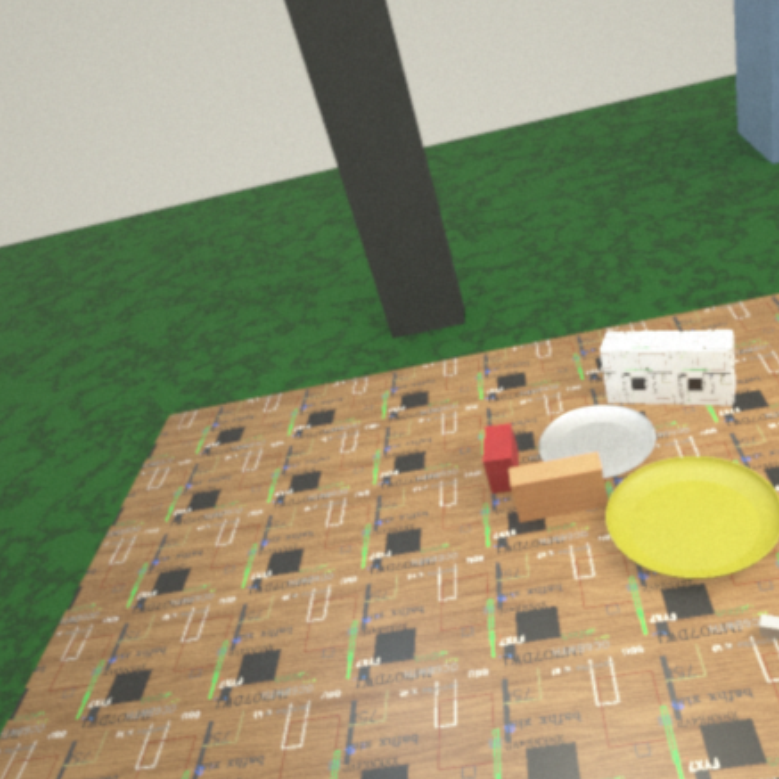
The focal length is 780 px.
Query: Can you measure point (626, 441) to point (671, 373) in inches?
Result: 5
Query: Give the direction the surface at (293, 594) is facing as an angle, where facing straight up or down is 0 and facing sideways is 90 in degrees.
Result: 0
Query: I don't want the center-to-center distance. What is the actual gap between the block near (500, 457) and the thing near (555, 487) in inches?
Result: 1
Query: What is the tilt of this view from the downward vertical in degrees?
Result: 59
